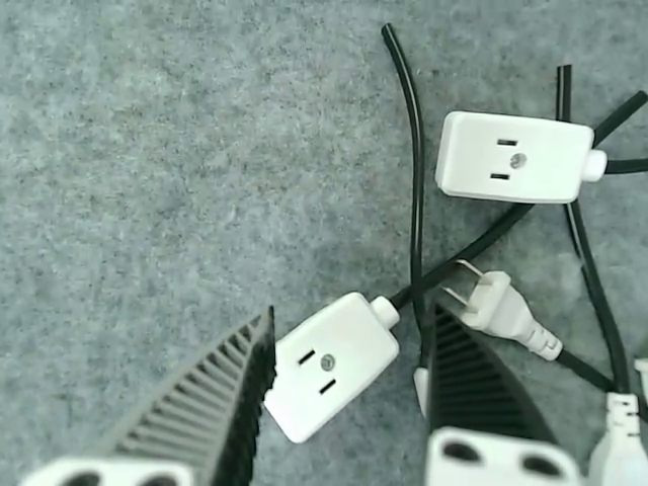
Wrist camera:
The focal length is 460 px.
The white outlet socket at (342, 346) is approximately 30 mm in width.
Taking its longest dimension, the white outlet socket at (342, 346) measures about 55 mm.
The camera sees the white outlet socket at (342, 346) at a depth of 155 mm.
